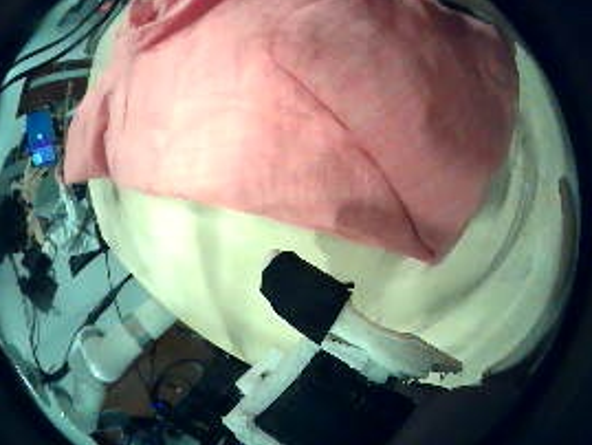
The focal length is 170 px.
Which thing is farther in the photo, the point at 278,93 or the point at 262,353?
the point at 262,353

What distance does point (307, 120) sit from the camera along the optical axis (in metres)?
0.064

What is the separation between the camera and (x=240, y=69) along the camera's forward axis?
0.059m

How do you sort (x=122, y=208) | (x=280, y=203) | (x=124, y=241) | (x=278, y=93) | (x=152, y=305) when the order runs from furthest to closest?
(x=152, y=305)
(x=124, y=241)
(x=122, y=208)
(x=280, y=203)
(x=278, y=93)

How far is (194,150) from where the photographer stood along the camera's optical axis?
0.083 metres

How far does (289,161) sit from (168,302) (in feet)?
1.291

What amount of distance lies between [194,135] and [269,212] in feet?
0.215

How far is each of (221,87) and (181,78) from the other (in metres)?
0.041

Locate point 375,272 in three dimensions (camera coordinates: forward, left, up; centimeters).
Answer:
(10.7, -5.4, -3.4)

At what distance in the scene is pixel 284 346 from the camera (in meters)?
0.182

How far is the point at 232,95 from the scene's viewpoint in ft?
0.215

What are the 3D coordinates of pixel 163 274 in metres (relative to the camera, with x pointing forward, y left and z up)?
(0.219, 0.217, -0.091)

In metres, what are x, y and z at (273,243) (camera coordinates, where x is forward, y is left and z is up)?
(0.121, 0.016, -0.016)

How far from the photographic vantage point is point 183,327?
1.352 feet

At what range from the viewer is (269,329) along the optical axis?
0.568ft

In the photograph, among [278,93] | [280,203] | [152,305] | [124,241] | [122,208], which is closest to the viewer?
[278,93]

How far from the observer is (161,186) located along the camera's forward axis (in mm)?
96

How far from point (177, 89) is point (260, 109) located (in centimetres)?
7.0

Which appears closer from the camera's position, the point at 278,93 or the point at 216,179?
the point at 278,93

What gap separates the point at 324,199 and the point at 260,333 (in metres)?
0.194

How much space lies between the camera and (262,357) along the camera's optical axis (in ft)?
0.722

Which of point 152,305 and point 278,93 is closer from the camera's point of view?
point 278,93

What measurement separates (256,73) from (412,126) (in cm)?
7.2
